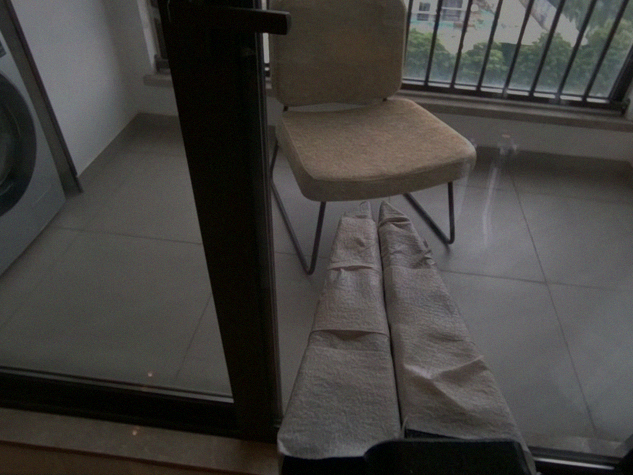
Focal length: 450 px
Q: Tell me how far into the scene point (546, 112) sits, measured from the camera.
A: 204 cm.
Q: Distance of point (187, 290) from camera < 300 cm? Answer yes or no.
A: Yes.
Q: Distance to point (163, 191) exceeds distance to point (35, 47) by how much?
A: 35 cm.
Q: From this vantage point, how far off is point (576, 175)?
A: 207 cm.
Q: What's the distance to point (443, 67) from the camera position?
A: 210 cm.
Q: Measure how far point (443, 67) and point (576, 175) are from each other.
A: 80 cm.
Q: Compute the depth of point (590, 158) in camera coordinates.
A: 213 cm.
